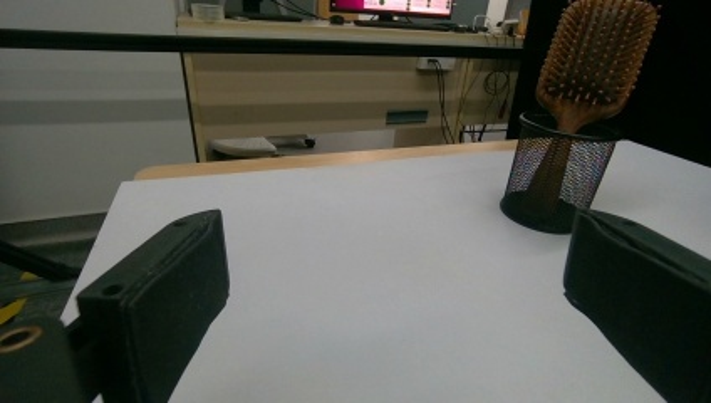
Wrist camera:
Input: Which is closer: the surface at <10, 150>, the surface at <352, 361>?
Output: surface at <352, 361>
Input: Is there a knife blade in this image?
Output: no
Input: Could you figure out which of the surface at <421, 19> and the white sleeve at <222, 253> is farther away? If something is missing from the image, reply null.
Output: null
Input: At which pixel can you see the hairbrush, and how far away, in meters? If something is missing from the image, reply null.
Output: <596, 62>, 0.339 m
